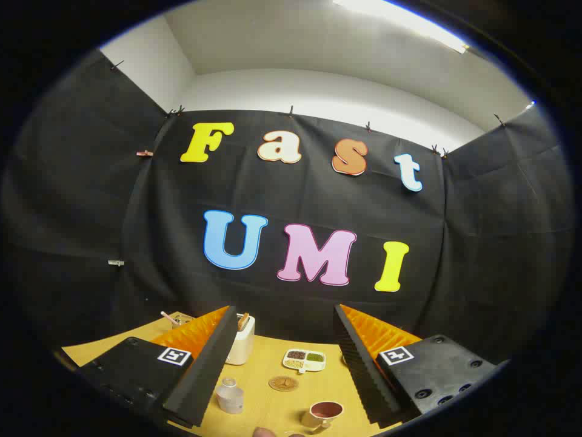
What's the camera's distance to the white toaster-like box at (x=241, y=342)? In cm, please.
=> 47.2 cm
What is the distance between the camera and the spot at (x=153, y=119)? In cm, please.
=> 94.3 cm
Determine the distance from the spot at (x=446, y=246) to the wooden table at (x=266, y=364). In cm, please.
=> 116.7 cm
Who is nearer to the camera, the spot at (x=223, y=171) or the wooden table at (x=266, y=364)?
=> the wooden table at (x=266, y=364)
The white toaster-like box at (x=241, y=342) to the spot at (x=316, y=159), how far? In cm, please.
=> 97.7 cm
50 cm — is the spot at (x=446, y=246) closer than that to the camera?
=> no
